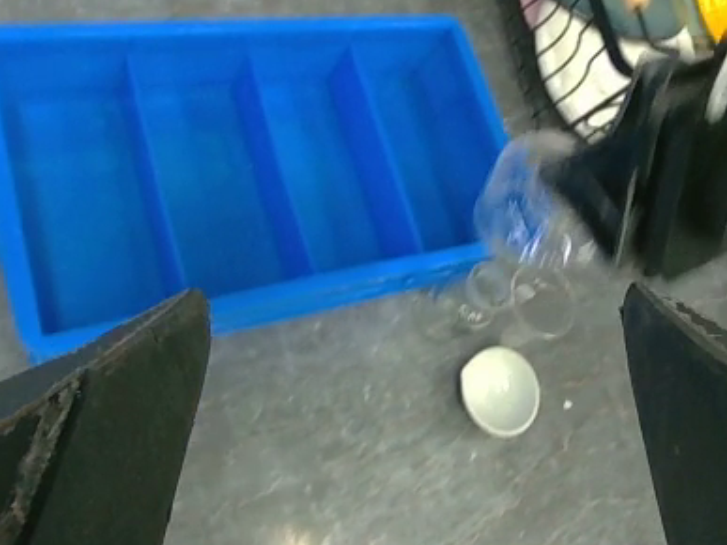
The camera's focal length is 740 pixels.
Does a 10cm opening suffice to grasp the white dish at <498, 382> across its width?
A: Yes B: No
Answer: A
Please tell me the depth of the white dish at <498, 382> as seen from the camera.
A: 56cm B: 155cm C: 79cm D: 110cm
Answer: A
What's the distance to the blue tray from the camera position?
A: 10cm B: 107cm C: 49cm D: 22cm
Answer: C
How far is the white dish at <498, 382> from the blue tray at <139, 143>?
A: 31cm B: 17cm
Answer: A
